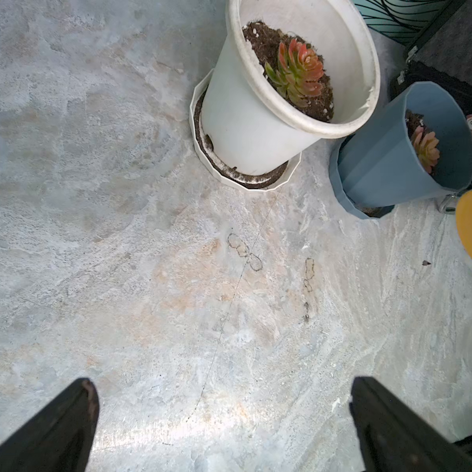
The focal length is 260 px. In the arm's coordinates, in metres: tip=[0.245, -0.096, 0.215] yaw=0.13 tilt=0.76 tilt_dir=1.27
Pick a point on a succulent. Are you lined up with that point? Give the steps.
Succulent: pixel (298, 72)
Going straight down, the gripper lands at: (153, 328)
Error right in the image ~ 0.115 m
Error up in the image ~ 0.238 m
Image right, in the arm's axes = (cos(yaw), sin(yaw)) = (cos(0.13), sin(0.13)) = (0.992, 0.130)
Image up, in the arm's axes = (-sin(yaw), cos(yaw)) = (-0.130, 0.992)
Move = error right * image right + error up * image up = 0.115 * (0.992, 0.130) + 0.238 * (-0.130, 0.992) = (0.083, 0.251) m
Goal = tip + move = (0.245, -0.096) + (0.083, 0.251) = (0.328, 0.155) m
Length of the move = sqrt(0.083**2 + 0.251**2) = 0.264 m
Lined up (within 0.02 m)? 0.264 >= 0.02, so no
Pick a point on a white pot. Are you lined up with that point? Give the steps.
White pot: pixel (257, 128)
Going straight down, the gripper lands at: (153, 328)
Error right in the image ~ 0.075 m
Error up in the image ~ 0.181 m
Image right, in the arm's axes = (cos(yaw), sin(yaw)) = (cos(0.13), sin(0.13)) = (0.992, 0.130)
Image up, in the arm's axes = (-sin(yaw), cos(yaw)) = (-0.130, 0.992)
Move = error right * image right + error up * image up = 0.075 * (0.992, 0.130) + 0.181 * (-0.130, 0.992) = (0.051, 0.189) m
Goal = tip + move = (0.245, -0.096) + (0.051, 0.189) = (0.296, 0.093) m
Length of the move = sqrt(0.051**2 + 0.189**2) = 0.196 m
Lined up (within 0.02 m)? 0.196 >= 0.02, so no
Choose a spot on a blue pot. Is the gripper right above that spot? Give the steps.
Blue pot: pixel (380, 176)
Going straight down, the gripper lands at: (153, 328)
Error right in the image ~ 0.274 m
Error up in the image ~ 0.179 m
Image right, in the arm's axes = (cos(yaw), sin(yaw)) = (cos(0.13), sin(0.13)) = (0.992, 0.130)
Image up, in the arm's axes = (-sin(yaw), cos(yaw)) = (-0.130, 0.992)
Move = error right * image right + error up * image up = 0.274 * (0.992, 0.130) + 0.179 * (-0.130, 0.992) = (0.249, 0.213) m
Goal = tip + move = (0.245, -0.096) + (0.249, 0.213) = (0.494, 0.117) m
Length of the move = sqrt(0.249**2 + 0.213**2) = 0.328 m
Lined up (within 0.02 m)? 0.328 >= 0.02, so no
